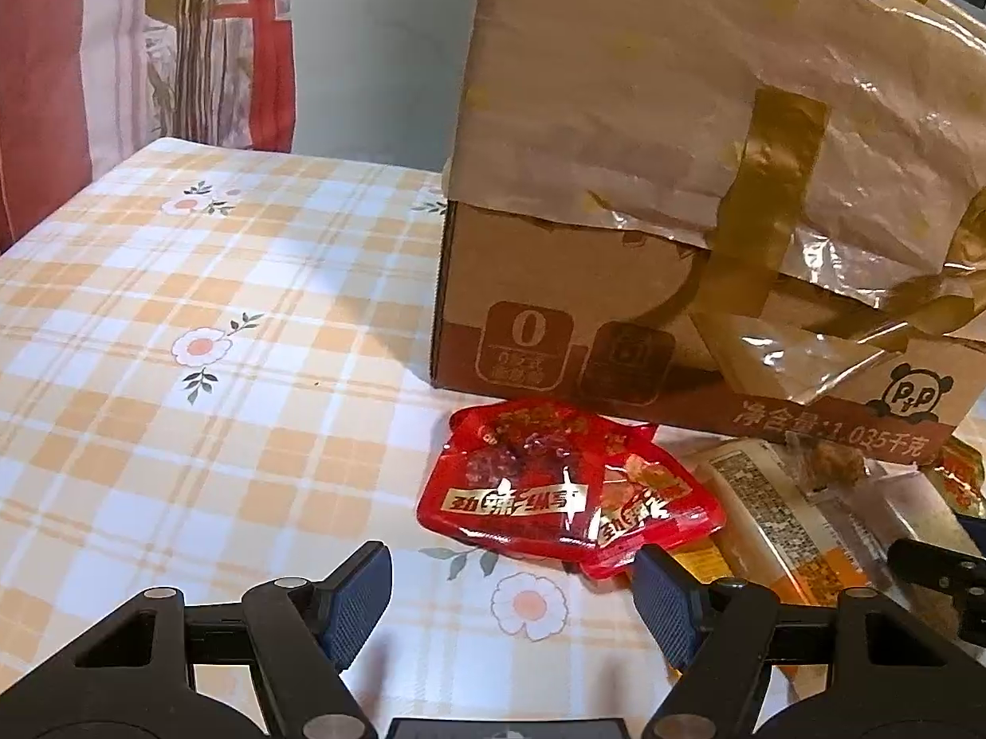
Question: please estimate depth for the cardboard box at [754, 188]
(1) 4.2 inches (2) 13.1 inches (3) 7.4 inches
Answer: 3

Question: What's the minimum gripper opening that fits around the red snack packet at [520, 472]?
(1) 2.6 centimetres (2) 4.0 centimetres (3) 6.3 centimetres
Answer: 3

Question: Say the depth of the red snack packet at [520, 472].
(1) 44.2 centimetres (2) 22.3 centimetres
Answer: 2

